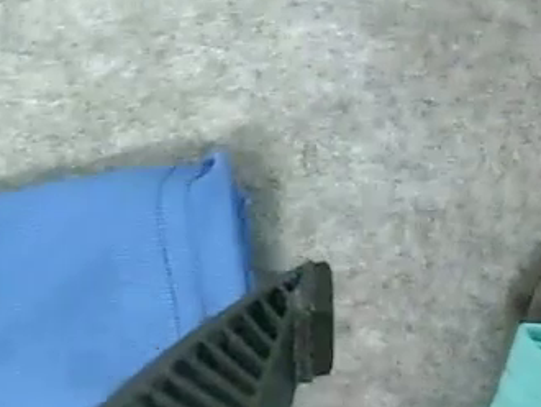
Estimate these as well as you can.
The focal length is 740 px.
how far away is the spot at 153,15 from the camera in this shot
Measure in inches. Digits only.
7.9

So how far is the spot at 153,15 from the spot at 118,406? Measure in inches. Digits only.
5.1

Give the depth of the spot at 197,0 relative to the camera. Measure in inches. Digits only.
7.8

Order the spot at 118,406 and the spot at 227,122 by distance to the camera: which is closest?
spot at 118,406

